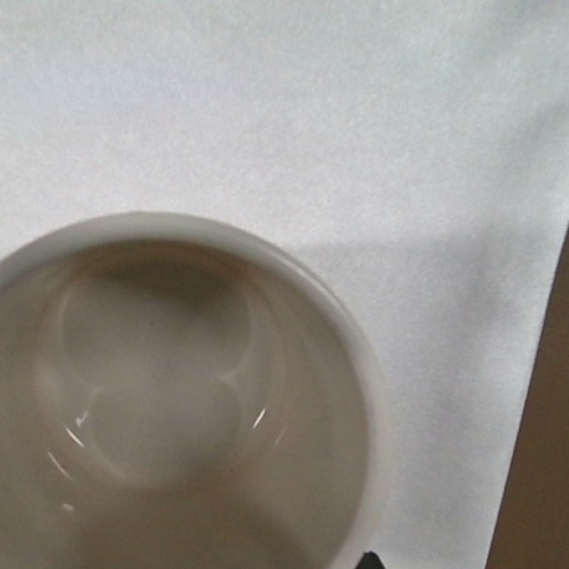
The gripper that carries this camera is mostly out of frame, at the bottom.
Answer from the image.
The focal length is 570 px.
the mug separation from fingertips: 39 mm.
